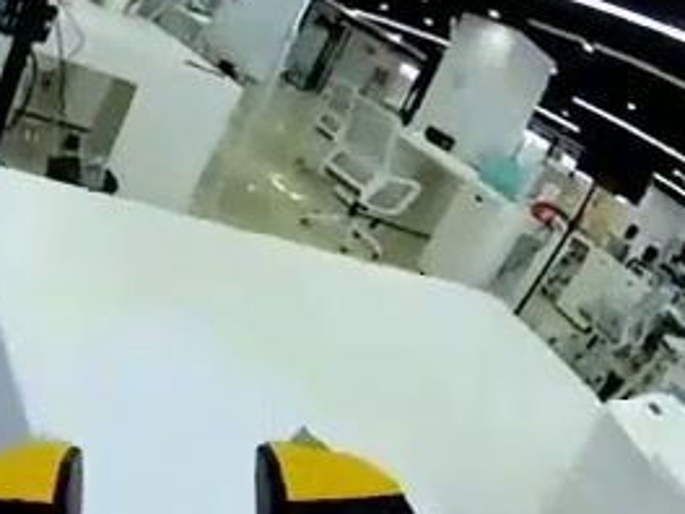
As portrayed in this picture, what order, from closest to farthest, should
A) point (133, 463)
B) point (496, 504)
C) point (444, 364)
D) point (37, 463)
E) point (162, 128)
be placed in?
point (37, 463)
point (133, 463)
point (496, 504)
point (444, 364)
point (162, 128)

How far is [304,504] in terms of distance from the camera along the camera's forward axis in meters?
0.089

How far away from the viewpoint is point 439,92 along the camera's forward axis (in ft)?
18.117

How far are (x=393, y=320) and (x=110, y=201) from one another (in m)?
0.381

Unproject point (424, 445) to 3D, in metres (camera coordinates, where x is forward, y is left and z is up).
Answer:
(0.484, -0.083, -0.171)

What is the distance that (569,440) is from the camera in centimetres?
66.5

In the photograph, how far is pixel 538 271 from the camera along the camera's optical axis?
156.79 inches

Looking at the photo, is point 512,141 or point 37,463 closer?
point 37,463

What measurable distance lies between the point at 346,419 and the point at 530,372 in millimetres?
467

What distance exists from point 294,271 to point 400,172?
10.149 ft

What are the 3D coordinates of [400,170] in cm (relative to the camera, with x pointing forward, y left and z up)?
(368.3, -40.8, 57.2)

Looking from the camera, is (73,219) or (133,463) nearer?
(133,463)

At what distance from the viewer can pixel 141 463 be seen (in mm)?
295

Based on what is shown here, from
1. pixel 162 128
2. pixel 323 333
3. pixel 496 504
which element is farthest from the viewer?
pixel 162 128

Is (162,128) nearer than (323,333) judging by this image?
No

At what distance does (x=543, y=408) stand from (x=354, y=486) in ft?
2.306

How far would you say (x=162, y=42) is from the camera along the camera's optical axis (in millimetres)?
2242

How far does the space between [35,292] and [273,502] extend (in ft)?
1.146

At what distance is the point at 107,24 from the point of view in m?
2.058

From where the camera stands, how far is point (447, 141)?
18.351 ft

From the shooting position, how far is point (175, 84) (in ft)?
6.113

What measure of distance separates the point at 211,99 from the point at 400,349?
1573 mm

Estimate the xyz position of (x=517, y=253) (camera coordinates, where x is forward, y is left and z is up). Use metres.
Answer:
(3.912, -1.310, 0.004)
